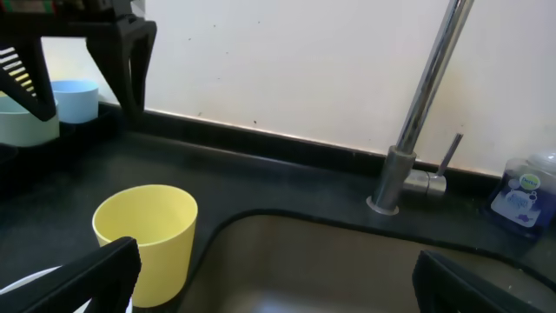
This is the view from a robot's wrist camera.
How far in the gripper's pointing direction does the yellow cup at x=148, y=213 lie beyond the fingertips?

135 mm.

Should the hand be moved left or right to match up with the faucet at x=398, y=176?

Right.

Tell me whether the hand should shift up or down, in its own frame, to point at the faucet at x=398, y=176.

Down.

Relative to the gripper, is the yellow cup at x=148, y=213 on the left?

Yes.

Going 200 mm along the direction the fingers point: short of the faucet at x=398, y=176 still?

Yes.

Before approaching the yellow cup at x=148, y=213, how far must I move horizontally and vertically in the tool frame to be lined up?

Left: 122 mm; down: 92 mm.

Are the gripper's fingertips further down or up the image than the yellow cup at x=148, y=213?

Down.

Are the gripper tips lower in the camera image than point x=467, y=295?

No.

